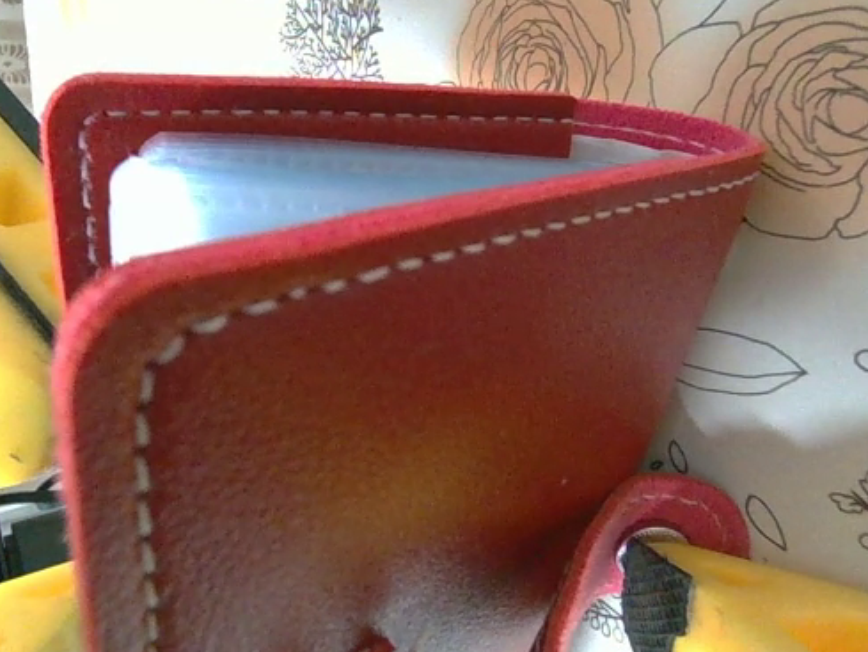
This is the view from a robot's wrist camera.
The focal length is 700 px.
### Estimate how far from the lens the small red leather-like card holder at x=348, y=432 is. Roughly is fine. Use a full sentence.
Along the camera's viewing axis, the small red leather-like card holder is 5 centimeters out.

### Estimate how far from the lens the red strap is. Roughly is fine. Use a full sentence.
Along the camera's viewing axis, the red strap is 9 centimeters out.

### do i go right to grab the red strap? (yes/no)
yes

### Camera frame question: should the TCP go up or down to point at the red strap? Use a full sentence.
As shown by the wrist cam, the gripper reaches the red strap in aim by moving up.

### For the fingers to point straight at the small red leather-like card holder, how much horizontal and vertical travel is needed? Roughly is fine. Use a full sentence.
The end effector points straight at the small red leather-like card holder after shifting 0 centimeters to the left and 4 centimeters up.

